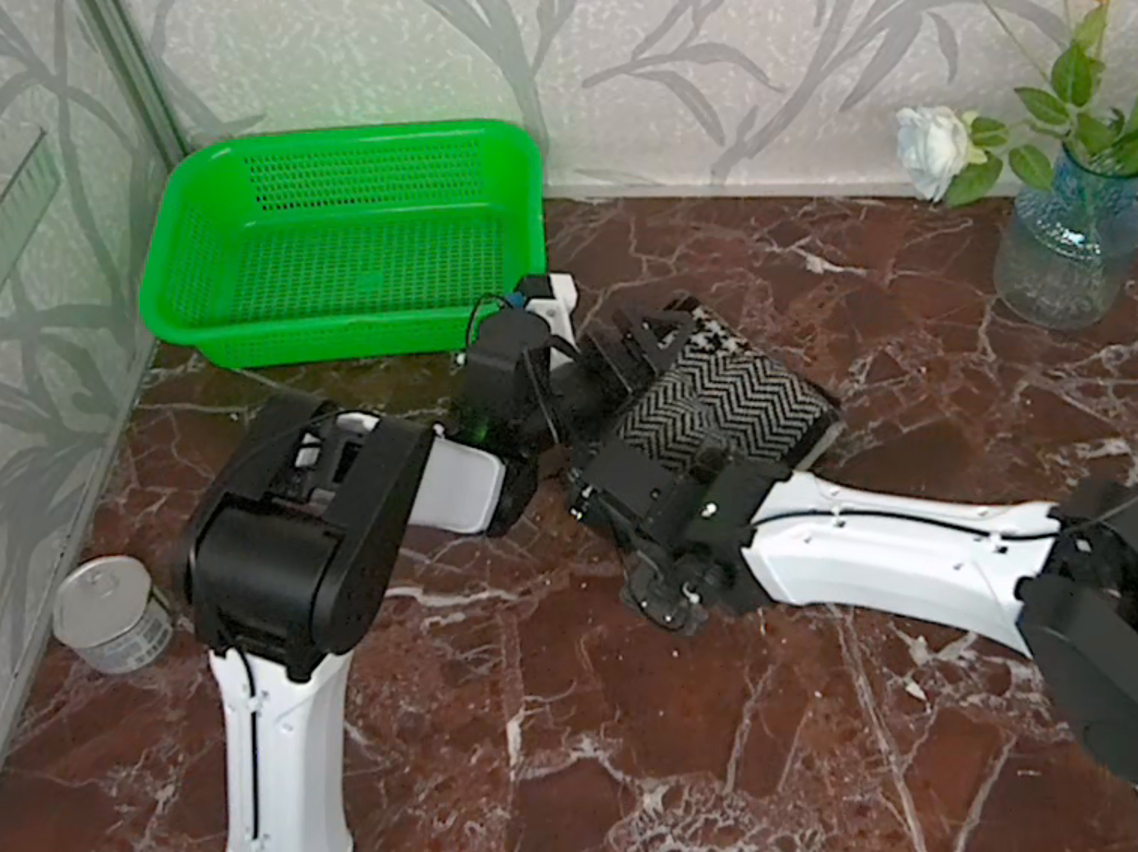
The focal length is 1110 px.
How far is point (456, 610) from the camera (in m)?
0.929
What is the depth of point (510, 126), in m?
1.183
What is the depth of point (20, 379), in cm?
96.6
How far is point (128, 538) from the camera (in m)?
0.974
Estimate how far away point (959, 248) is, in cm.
119.0
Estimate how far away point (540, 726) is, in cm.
86.8
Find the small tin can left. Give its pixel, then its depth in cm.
(92, 615), 86.7 cm
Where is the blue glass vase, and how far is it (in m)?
(1068, 247), 1.032 m
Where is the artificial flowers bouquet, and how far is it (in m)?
(1107, 110), 0.979 m
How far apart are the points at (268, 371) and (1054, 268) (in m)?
0.766
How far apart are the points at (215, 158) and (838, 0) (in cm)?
66.0
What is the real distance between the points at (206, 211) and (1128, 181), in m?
0.906
